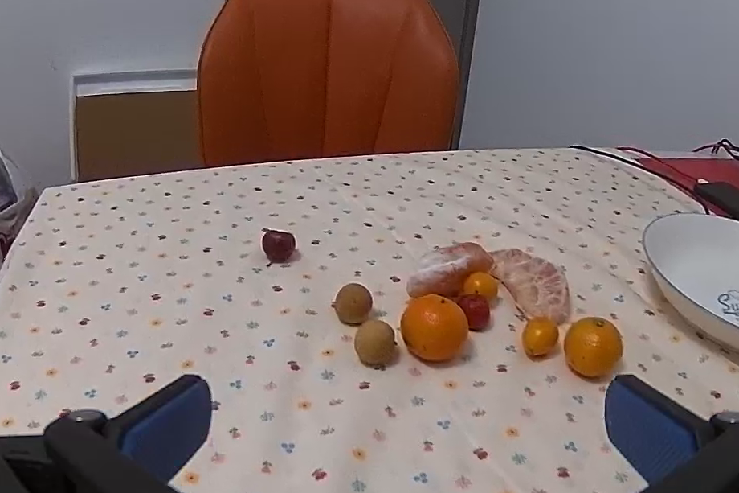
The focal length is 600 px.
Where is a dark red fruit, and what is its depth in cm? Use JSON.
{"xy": [278, 243], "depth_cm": 45.0}
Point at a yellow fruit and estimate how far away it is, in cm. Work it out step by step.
Location: (594, 345)
Edges: (593, 317), (593, 377)
Size in pixels = 377 − 317 = 60 px
True size ≈ 3.9 cm
Distance from the camera = focal length × true size ÷ size in pixels = 600 × 3.9 ÷ 60 = 39.0 cm
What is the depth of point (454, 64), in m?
1.070
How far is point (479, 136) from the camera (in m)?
2.160
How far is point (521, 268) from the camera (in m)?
0.455
